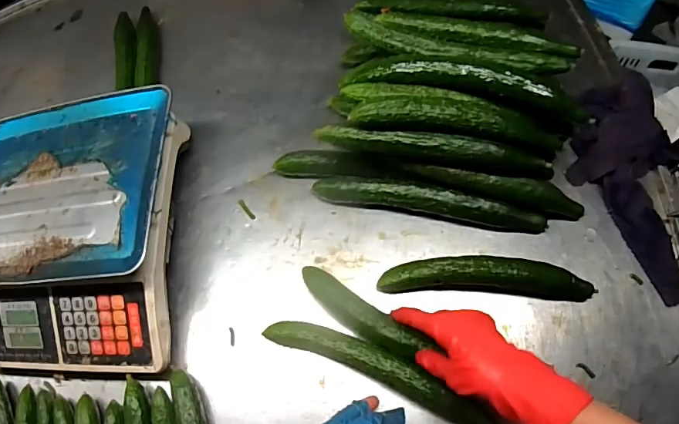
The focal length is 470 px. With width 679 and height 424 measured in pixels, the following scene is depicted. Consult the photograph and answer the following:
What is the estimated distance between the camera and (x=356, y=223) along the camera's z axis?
561mm

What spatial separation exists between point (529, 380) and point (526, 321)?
0.156 meters

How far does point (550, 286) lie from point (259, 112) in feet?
1.435

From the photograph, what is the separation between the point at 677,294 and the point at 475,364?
352 mm

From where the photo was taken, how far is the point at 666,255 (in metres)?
0.525

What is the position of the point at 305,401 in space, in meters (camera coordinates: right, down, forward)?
(-0.037, 0.202, 0.478)

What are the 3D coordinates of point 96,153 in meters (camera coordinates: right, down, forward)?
(-0.285, -0.080, 0.507)

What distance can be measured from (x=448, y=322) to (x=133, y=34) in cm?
64.6

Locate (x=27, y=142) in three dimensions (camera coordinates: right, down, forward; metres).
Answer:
(-0.402, -0.111, 0.520)

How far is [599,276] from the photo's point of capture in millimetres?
523

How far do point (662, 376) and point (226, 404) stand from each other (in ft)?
1.759

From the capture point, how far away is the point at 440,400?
443 mm

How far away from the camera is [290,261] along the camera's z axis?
0.549 metres

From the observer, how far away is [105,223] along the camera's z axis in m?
0.467

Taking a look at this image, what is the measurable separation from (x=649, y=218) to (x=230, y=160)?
565 millimetres

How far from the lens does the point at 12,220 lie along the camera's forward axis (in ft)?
1.558

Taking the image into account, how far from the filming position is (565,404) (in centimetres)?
34.1

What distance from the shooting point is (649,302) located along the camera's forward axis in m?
0.508
